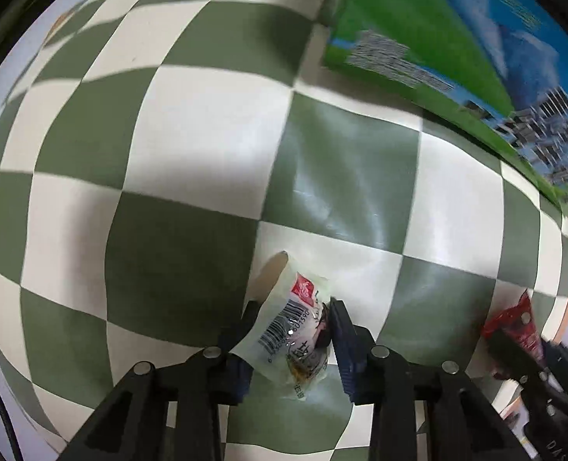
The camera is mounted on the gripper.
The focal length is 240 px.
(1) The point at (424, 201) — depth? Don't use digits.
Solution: Thirteen centimetres
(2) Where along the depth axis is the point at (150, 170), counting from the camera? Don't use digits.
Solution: Twelve centimetres
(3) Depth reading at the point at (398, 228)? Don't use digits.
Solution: Thirteen centimetres
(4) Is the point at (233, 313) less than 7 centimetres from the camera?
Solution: No
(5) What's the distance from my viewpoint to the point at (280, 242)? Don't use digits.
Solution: Twelve centimetres
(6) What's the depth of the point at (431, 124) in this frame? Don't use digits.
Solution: Thirteen centimetres
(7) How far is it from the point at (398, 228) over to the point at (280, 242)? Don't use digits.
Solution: Seven centimetres
